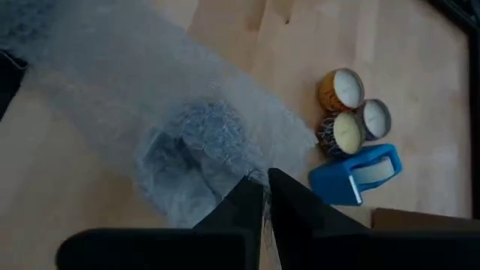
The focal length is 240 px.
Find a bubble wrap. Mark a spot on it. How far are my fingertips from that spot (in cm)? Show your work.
Where the fingertips would meet: pixel (264, 177), depth ≈ 10.9 cm
Bubble wrap: pixel (140, 107), depth ≈ 24.9 cm
Forward = object depth − fingertip depth = 24.9 − 10.9 = 14.0 cm
Right of the fingertips ≈ -11.3 cm
Down from the fingertips ≈ -4.8 cm
Distance = √(forward² + right² + down²) = √(14.0² + (-11.3)² + (-4.8)²) = 18.6 cm
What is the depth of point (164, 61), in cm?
26.8
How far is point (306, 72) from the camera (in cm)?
35.8
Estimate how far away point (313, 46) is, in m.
0.374
